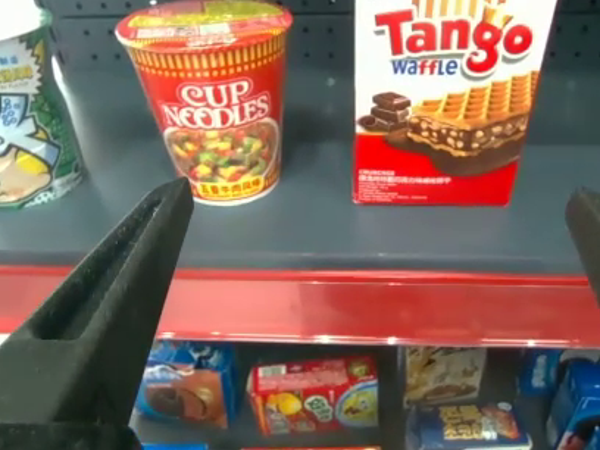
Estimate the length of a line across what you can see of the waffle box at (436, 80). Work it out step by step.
Actual span ≈ 9.5 cm
Endpoints: (355, 80), (538, 81)
Apparent span = √((538 − 355)² + (81 − 80)²) = 183 px
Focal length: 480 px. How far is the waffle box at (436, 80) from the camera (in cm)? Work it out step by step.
Distance = focal length × actual span / apparent span = 480 × 9.5 / 183 = 24.9 cm
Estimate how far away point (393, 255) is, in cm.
26.5
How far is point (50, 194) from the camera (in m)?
0.312
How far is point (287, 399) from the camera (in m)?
0.605
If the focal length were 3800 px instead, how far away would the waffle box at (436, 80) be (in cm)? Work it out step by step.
Distance = focal length × actual span / apparent span = 3800 × 9.5 / 183 = 197.3 cm
